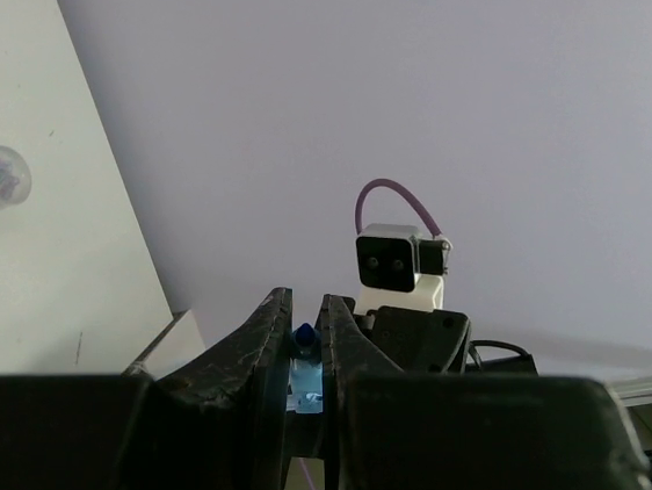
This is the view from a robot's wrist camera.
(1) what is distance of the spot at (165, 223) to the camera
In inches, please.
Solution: Approximately 31.4 in.
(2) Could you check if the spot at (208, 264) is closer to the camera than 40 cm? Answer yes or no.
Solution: No.
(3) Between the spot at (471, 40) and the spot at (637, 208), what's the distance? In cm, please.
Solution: Approximately 37.1 cm.
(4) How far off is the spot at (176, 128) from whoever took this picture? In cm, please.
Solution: Approximately 74.6 cm.
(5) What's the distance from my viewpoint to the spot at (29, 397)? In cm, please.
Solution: Approximately 3.3 cm.
